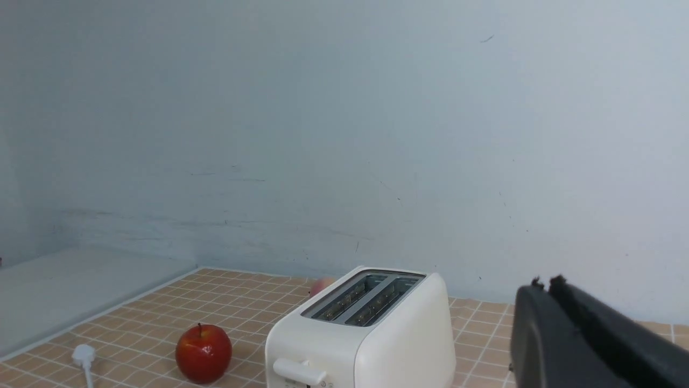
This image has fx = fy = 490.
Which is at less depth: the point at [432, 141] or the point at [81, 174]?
The point at [432, 141]
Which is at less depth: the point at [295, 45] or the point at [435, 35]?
The point at [435, 35]
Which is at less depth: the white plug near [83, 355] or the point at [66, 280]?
The white plug near [83, 355]
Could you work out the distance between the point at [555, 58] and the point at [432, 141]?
23.8 centimeters
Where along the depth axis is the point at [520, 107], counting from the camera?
80.2 centimeters
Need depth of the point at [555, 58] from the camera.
76.3 centimeters
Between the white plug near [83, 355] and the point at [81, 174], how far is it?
76.3 centimeters
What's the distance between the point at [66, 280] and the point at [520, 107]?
112.9 centimeters
